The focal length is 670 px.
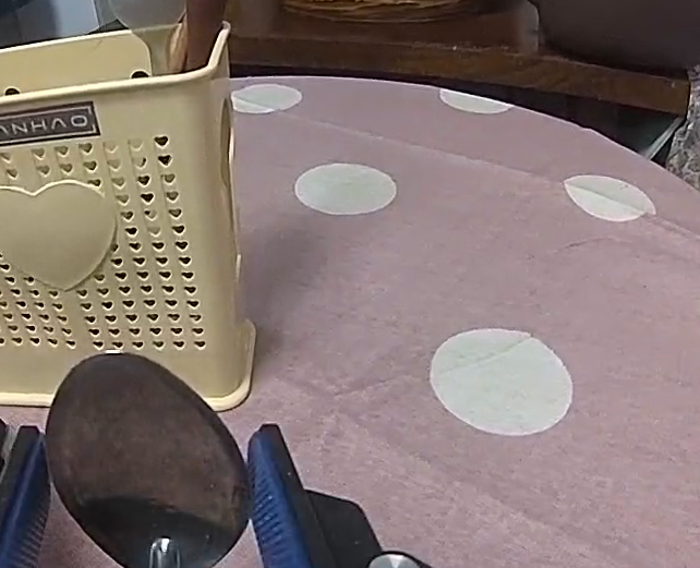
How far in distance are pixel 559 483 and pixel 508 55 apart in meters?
0.549

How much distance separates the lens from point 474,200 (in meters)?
0.442

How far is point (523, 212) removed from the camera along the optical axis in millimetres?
429

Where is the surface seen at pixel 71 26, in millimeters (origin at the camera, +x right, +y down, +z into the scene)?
(-409, -402, 912)

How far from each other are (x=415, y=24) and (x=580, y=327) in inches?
21.85

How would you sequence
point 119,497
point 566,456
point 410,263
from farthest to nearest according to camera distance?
point 410,263, point 566,456, point 119,497

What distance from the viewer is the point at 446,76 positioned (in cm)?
72.9

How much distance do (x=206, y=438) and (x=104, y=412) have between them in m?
0.019

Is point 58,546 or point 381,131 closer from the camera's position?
point 58,546

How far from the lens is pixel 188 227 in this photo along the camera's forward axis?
0.238m

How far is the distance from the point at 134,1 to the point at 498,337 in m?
0.231

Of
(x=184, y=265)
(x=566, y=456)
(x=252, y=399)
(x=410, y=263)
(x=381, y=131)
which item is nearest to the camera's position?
(x=184, y=265)

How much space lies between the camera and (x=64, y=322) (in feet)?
0.869

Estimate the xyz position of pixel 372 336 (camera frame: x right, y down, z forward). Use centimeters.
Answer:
(1.2, 2.6, 33.7)

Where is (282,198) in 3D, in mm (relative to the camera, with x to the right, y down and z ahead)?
(-45, -57, 450)

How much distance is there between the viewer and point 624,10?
0.611 m

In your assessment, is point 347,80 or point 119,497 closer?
point 119,497

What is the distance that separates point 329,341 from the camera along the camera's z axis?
0.335 meters

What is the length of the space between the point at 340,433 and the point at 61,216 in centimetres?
14.7

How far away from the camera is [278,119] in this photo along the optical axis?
1.837 feet

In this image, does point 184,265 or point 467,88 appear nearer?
point 184,265

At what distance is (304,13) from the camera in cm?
82.7

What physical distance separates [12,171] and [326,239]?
0.218 meters
